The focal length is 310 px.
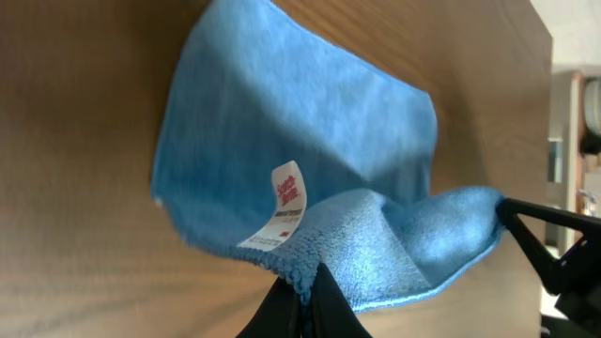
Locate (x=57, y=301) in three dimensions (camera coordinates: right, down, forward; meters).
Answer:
(-0.126, 0.068, 0.155)

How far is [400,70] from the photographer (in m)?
0.352

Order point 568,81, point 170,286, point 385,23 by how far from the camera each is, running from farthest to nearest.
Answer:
point 568,81 > point 385,23 > point 170,286

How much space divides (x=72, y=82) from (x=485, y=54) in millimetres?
579

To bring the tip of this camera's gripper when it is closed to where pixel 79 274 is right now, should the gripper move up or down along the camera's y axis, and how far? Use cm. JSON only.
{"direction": "down", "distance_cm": 2.2}

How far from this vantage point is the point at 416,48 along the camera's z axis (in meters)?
0.372

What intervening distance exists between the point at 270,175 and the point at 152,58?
109 millimetres

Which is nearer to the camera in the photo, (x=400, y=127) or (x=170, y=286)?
(x=170, y=286)

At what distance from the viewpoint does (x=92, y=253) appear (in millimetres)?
164

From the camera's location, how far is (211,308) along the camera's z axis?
0.209 m

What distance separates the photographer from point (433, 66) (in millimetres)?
400

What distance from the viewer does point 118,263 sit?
0.172 m

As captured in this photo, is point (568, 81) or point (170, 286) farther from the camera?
point (568, 81)

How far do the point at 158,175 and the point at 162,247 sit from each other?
0.147 feet

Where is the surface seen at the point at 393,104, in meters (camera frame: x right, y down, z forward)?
(0.101, -0.072, 0.338)

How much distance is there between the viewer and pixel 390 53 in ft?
1.106

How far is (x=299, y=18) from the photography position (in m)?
0.253

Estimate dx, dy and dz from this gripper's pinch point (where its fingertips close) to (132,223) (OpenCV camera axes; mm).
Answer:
(-98, -2, 81)

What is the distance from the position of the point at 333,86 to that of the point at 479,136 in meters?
0.351

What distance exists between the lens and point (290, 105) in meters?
0.246

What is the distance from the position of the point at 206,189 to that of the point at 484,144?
492mm

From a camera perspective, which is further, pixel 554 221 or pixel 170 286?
pixel 554 221

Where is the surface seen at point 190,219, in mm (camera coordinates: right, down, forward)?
(-72, 32, 194)

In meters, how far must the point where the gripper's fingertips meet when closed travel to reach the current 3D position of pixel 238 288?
0.146

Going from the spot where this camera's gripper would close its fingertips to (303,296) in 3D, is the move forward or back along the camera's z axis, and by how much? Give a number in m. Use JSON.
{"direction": "back", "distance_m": 0.022}

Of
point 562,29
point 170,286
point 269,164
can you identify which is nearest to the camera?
point 170,286

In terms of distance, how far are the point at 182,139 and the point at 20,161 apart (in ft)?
0.256
